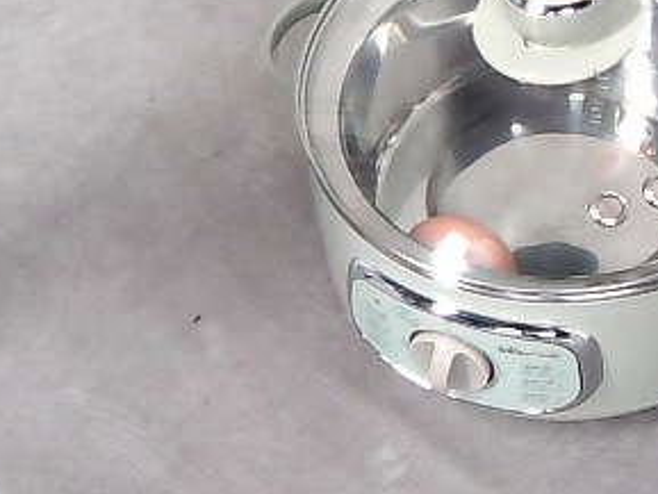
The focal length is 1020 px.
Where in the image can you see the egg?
(458, 242)

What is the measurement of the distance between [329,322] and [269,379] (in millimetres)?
48

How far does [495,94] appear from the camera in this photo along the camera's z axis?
590 millimetres

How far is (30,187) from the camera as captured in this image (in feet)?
2.224

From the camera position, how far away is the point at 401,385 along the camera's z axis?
1.822 ft

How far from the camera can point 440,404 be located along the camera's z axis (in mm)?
545

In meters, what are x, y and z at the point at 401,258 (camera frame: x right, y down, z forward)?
(0.031, 0.005, 0.441)

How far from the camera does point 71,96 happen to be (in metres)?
0.717

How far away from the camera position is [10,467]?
0.563 metres

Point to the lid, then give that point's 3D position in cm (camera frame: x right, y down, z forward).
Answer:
(579, 73), at (10.3, -7.1, 44.2)

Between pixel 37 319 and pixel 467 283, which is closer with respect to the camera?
pixel 467 283

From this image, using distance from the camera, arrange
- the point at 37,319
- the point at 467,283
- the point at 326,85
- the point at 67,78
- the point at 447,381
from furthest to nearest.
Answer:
the point at 67,78, the point at 37,319, the point at 326,85, the point at 447,381, the point at 467,283

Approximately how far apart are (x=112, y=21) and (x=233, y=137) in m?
0.152

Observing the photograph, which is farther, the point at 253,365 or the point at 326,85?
the point at 253,365

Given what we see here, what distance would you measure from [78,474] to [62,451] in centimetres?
1.8

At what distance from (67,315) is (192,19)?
0.799 ft

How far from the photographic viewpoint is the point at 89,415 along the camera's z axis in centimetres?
57.6

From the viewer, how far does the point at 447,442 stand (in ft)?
1.747

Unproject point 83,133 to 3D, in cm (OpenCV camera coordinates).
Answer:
(-16.6, -7.7, 69.6)
